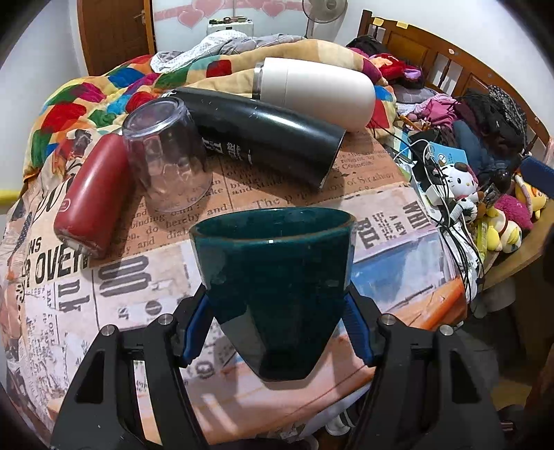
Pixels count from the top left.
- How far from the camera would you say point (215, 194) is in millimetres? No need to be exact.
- 185 millimetres
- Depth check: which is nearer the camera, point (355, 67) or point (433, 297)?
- point (433, 297)
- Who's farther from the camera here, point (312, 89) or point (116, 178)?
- point (312, 89)
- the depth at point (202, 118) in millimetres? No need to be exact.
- 166 millimetres
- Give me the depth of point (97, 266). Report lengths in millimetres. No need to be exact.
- 139 millimetres
